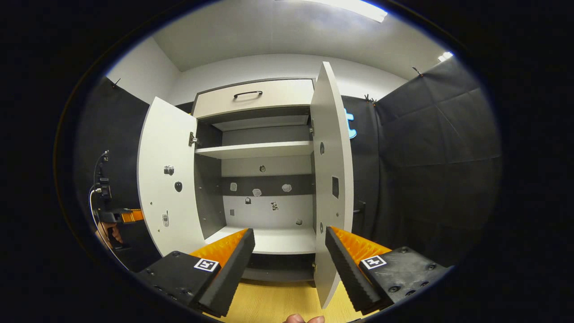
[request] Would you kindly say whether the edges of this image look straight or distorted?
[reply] The image has strong wide-angle distortion, with a rounded view and black corners.
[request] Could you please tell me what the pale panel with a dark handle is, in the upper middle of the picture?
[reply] It appears to be a closed drawer front.
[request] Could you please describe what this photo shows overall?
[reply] A white and grey cabinet stands with its two doors wide open, showing shelves and a back panel with several small items on it. Black sheeting covers the walls on either side, and the floor is a light wood colour. Two dark gripper fingers with orange parts and square printed markers reach in from the bottom.
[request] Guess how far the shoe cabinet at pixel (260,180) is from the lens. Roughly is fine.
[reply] approximately 72 cm
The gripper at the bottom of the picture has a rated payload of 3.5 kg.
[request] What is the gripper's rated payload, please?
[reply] 3.5 kg
